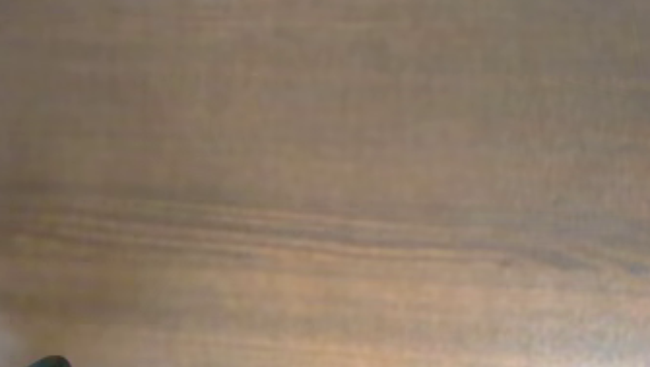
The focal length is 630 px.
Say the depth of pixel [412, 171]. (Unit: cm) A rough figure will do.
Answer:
~48 cm.
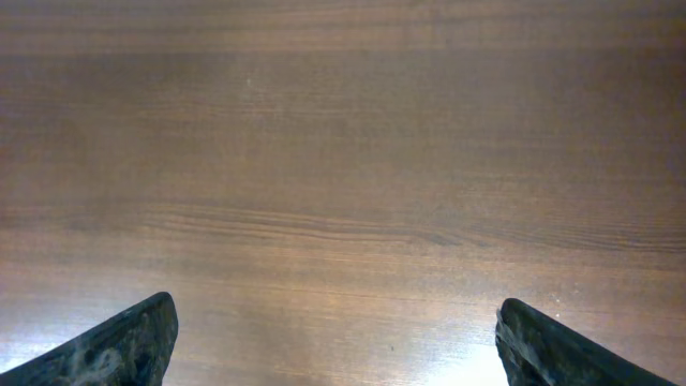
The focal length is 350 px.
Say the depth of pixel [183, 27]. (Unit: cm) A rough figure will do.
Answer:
~54 cm.
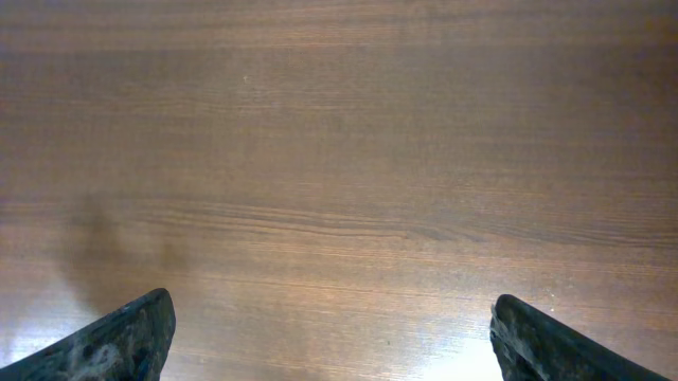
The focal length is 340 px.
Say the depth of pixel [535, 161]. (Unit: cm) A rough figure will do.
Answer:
~46 cm.
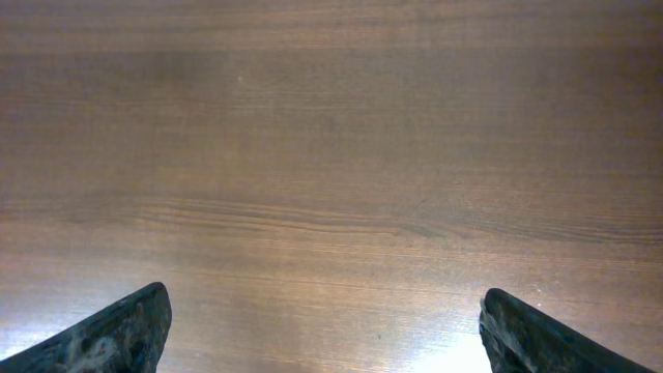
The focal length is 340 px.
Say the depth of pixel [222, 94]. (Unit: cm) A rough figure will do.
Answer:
~52 cm.
